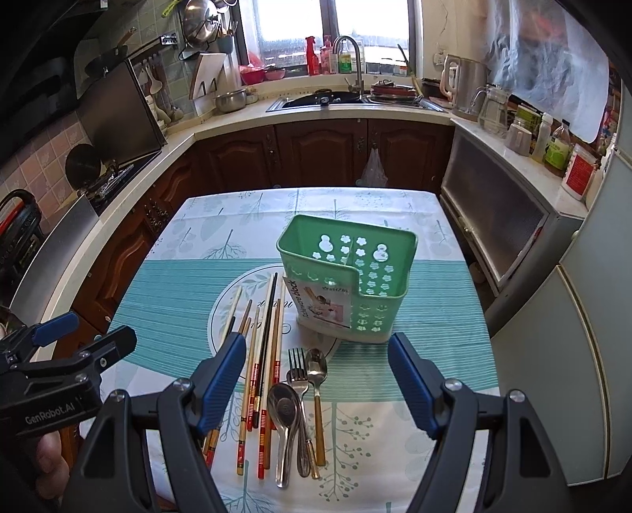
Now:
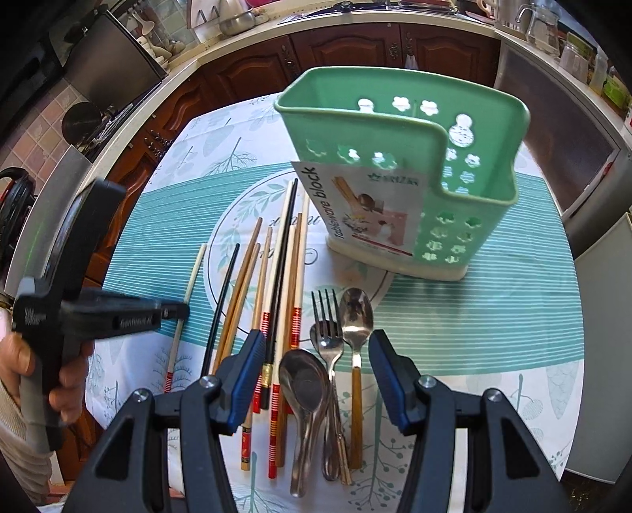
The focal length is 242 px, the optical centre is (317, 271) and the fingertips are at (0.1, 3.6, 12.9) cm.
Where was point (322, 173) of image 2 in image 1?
[298, 284]
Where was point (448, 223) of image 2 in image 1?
[367, 309]
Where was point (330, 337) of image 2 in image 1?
[299, 379]
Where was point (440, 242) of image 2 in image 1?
[365, 319]
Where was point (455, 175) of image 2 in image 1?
[379, 277]
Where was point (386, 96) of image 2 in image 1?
[337, 234]
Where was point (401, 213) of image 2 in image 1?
[340, 305]
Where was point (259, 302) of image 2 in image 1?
[251, 357]
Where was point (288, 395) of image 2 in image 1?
[273, 416]
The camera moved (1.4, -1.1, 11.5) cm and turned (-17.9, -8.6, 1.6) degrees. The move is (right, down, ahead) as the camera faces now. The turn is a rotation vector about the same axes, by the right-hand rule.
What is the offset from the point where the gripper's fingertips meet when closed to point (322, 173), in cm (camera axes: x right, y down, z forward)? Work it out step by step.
Same point in image 1: (298, 284)
Lens distortion: too large to triangulate
Depth by eye: about 12.0 cm
Right of the camera: about 0.3 cm
Down from the camera: about -5.2 cm
From the fingertips = (right, down, depth) - fingertips = (0.3, -5.2, 12.0) - (0.1, 3.6, 12.9) = (0.2, -8.8, -0.9) cm
Between the fingers? no
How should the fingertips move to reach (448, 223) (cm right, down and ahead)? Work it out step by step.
Same point in image 1: (367, 309)
Lens distortion: too large to triangulate
Depth by eye: about 12.0 cm
Right of the camera: about 7.4 cm
Down from the camera: about -2.7 cm
From the fingertips = (right, down, depth) - fingertips = (7.4, -2.7, 12.0) - (0.1, 3.6, 12.9) = (7.3, -6.3, -0.9) cm
Between the fingers? no
